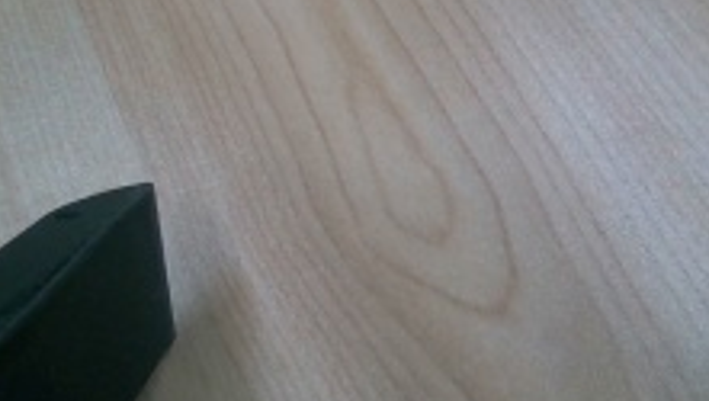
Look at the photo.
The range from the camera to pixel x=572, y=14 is 15.7 cm.
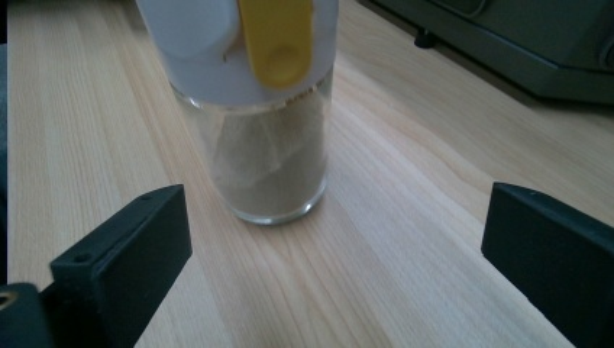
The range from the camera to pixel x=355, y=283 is 9.3 cm.
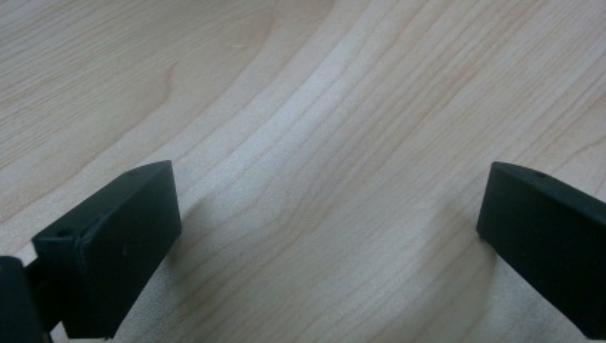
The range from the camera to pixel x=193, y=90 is 10.8 cm.
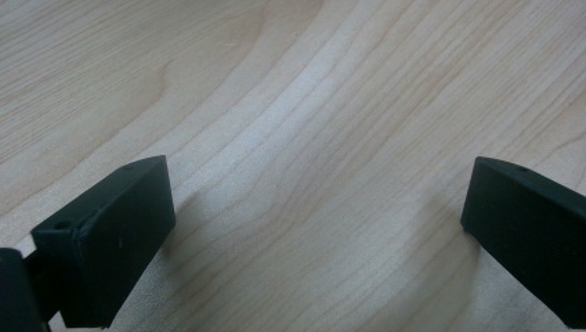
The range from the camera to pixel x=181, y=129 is 10.1 cm.
